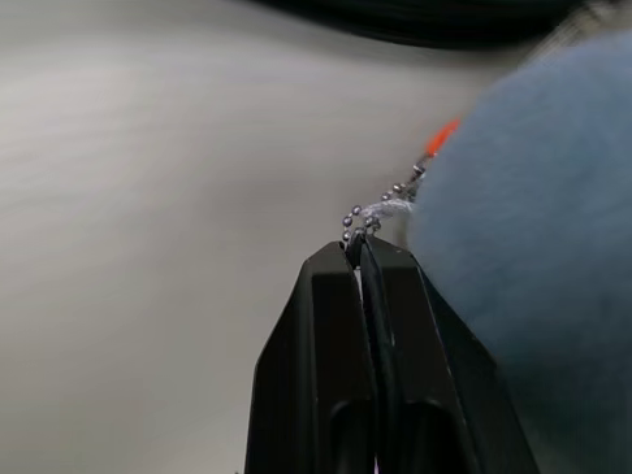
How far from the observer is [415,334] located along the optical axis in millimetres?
69

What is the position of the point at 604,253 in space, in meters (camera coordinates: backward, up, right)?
(-0.072, -0.002, 0.040)

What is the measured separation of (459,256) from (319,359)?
0.03 metres

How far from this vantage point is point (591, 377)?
0.07 meters

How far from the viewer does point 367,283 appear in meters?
0.08

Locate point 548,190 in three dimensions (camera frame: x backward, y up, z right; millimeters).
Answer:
(-78, 7, 35)

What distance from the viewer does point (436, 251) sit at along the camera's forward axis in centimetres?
8.8

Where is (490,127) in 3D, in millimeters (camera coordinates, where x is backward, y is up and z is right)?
(-87, 19, 30)

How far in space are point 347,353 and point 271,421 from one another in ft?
0.04

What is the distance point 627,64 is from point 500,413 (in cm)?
5.5

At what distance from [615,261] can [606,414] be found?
0.068 ft

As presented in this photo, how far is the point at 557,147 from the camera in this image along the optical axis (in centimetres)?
7.8

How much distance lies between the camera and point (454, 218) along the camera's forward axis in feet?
0.28

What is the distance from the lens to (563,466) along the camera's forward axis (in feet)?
0.24

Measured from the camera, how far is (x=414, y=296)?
2.95 inches

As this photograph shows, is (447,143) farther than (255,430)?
Yes

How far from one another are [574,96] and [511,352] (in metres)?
0.04

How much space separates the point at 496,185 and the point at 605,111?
0.02m

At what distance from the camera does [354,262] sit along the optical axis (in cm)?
9.4

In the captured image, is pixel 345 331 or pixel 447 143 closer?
pixel 345 331
